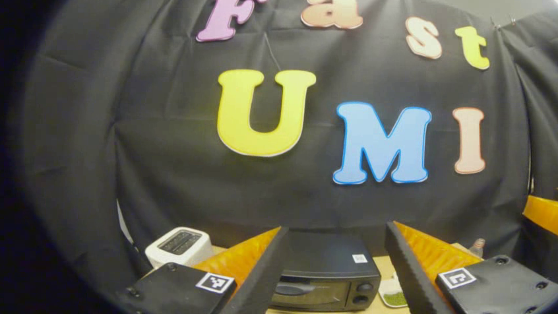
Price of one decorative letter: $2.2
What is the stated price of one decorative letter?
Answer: One decorative letter costs $2.2.
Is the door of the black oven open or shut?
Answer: The oven door appears to be shut.
I want to know how far the electric oven at pixel (325, 282) is from the point at pixel (179, 245). Give it in cm. No need to be exact. Don't use digits.
Answer: forty-one centimetres
The point at pixel (179, 245) is how far from the camera, in cm? No need to be exact. Don't use digits.
Answer: fifty-two centimetres
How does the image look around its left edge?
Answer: Dark and shadowed
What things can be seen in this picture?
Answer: Colourful letters, black curtain, gripper jaws, black oven, white device
